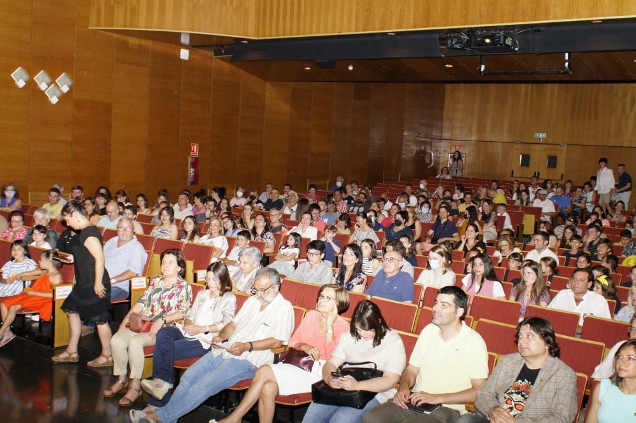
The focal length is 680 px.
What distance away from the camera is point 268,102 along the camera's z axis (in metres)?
17.5

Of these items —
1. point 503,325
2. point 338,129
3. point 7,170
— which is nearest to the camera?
point 503,325

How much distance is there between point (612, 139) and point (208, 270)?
16985 millimetres

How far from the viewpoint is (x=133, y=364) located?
5238mm

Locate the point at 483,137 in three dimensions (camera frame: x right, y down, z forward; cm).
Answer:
(521, -234, 2163)

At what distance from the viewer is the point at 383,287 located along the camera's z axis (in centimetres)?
618

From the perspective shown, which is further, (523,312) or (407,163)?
(407,163)

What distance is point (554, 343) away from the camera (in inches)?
146

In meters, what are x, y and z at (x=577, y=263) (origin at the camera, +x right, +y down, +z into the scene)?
(2.79, 0.56, 7.32)

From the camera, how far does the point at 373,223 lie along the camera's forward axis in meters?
9.42

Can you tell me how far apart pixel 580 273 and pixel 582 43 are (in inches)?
238

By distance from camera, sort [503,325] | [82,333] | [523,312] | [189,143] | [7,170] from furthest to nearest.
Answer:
[189,143] > [7,170] > [82,333] > [523,312] > [503,325]

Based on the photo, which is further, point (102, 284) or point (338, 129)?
point (338, 129)

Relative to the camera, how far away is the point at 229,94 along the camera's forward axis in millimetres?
16466

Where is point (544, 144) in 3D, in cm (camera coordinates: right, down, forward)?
(676, -198, 2042)

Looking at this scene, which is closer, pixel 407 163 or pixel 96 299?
pixel 96 299

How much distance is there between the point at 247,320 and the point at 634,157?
17004mm

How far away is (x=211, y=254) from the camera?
25.9ft

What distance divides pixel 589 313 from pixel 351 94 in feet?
48.9

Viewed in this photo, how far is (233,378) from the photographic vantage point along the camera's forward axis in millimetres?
4595

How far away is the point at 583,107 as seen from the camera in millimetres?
19776

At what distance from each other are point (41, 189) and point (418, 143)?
41.2 ft

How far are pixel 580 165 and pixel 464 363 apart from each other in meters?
17.3
